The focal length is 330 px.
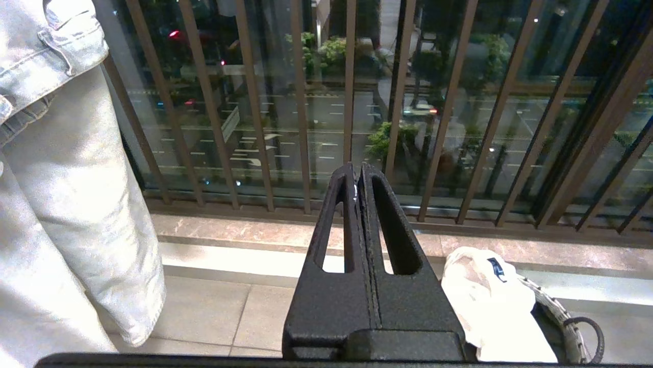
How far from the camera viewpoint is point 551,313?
2.638 ft

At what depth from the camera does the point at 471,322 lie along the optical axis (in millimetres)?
773

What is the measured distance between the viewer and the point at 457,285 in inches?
32.92

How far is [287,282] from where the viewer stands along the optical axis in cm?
122.6

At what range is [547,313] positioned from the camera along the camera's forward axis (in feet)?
2.651

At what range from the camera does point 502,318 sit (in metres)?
0.782

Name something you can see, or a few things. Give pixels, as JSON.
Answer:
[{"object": "laundry basket", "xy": [558, 311]}, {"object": "white garment", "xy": [490, 301]}]
